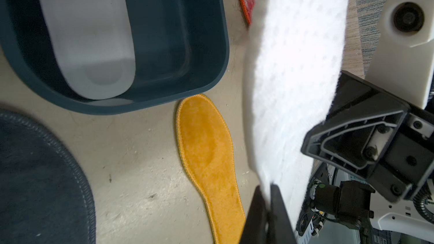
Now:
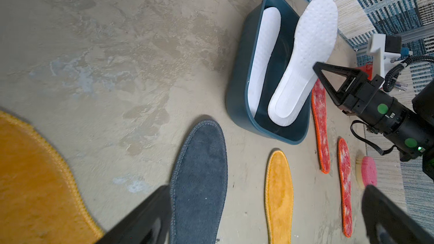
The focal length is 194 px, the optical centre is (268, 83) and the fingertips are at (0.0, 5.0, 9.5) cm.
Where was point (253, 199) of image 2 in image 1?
[161, 174]
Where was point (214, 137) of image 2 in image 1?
[10, 138]
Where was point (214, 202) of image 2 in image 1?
[66, 227]
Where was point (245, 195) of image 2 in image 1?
[142, 178]
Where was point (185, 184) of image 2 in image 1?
out of view
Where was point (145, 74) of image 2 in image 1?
out of view
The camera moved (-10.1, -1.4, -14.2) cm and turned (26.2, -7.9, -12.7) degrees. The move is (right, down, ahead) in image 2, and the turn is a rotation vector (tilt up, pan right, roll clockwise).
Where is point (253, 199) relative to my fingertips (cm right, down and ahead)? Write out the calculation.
In image 1: (161, 174)
Lens distortion: small
Corrected for the turn = (161, 174) rotated by (-26.2, 7.9, 12.7) degrees = (129, 270)
Parallax in x = 129 - 253 = -124 px
Pixels from centre = 129 - 268 = -139 px
Depth = (focal length * move right - pixels from centre * move ahead) / parallax = (194 * (-10.1) - (-139) * (-14.2)) / (-124) = (-1959.4 - 1973.8) / (-124) = -3933.2 / (-124) = 31.7 cm
Right of the camera ≈ -2.4 cm
Down from the camera ≈ 17.8 cm
Offset = (right, down, depth) - fingertips = (-2.4, 17.8, 31.7) - (0.0, 5.0, 9.5) = (-2.4, 12.8, 22.2) cm
Between the fingers? no
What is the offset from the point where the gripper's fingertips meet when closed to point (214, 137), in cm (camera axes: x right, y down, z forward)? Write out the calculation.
In image 1: (10, 138)
Lens distortion: small
Corrected for the turn = (10, 138) rotated by (-26.2, 7.9, 12.7) degrees = (24, 171)
Parallax in x = 24 - 214 = -190 px
Pixels from centre = 24 - 268 = -244 px
Depth = (focal length * move right - pixels from centre * move ahead) / parallax = (194 * (-10.1) - (-244) * (-14.2)) / (-190) = (-1959.4 - 3464.8) / (-190) = -5424.2 / (-190) = 28.5 cm
Right of the camera ≈ -7.9 cm
Down from the camera ≈ 7.4 cm
Offset = (right, down, depth) - fingertips = (-7.9, 7.4, 28.5) - (0.0, 5.0, 9.5) = (-7.9, 2.4, 19.0) cm
Between the fingers? no
